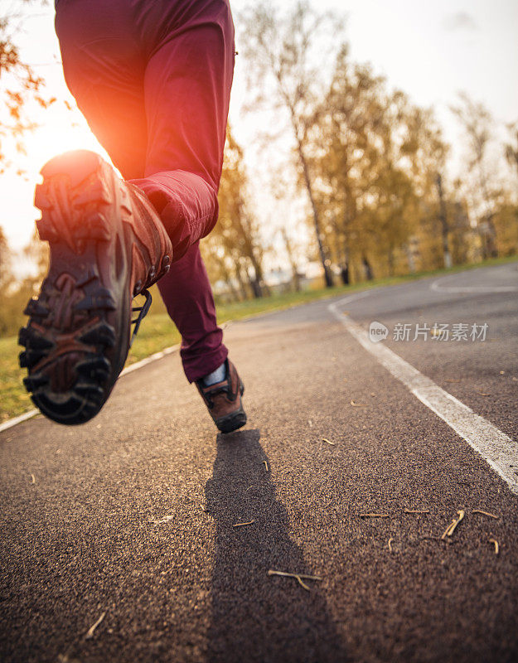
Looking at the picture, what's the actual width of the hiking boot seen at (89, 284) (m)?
It measures about 0.108 m.
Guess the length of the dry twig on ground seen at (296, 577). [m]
I'd say 0.057 m.
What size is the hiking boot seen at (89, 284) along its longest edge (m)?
0.267 m.
